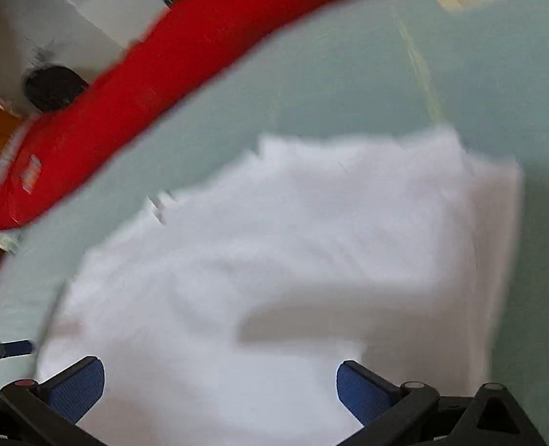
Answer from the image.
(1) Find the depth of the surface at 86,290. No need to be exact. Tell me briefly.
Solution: It's roughly 40cm from the lens.
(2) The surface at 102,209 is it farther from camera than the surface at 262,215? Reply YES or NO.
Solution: YES
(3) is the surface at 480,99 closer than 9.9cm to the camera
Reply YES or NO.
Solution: NO
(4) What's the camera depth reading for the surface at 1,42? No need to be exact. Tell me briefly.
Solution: Estimated at 150cm.
